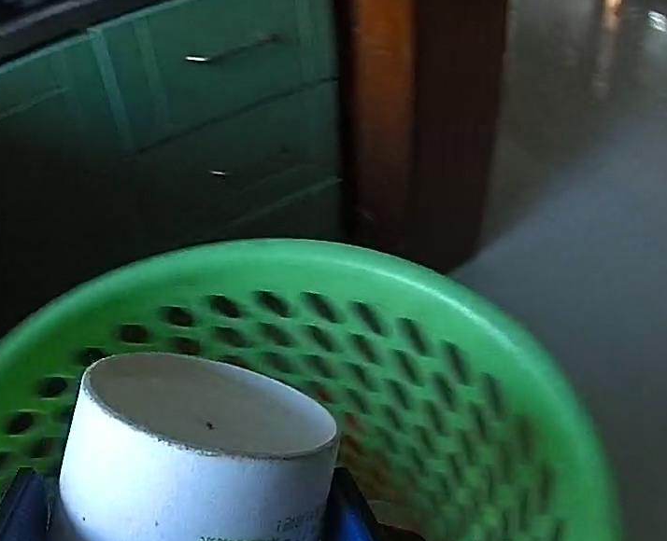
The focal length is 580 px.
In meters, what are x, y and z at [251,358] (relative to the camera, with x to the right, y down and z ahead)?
(-0.043, 0.046, 0.299)

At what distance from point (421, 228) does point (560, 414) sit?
0.98m

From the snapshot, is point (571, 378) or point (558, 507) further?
point (571, 378)

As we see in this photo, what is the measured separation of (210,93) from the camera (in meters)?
0.84

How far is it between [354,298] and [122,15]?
24.34 inches

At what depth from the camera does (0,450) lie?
8.26 inches

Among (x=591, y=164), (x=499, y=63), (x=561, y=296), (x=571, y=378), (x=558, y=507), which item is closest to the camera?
(x=558, y=507)

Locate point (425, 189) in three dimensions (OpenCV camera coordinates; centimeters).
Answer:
(18.2, -15.6, 110.6)

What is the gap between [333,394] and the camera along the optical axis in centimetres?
31.1

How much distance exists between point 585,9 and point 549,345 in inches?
107.99

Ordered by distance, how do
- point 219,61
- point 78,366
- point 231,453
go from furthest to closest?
point 219,61
point 78,366
point 231,453

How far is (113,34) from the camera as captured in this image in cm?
68.8

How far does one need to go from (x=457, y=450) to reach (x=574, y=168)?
1.67 metres

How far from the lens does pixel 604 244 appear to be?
1.46 metres

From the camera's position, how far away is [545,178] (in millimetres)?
1667

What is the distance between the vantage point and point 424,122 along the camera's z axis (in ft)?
3.27

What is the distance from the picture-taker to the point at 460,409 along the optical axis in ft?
0.86

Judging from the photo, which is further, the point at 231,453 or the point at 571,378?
the point at 571,378

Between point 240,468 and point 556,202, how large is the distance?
1656 mm

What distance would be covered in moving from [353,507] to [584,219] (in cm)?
161.6

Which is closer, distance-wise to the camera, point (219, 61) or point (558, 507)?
point (558, 507)

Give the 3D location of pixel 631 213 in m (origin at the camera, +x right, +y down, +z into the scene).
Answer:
(0.918, -0.191, 1.577)

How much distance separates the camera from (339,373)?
302 millimetres
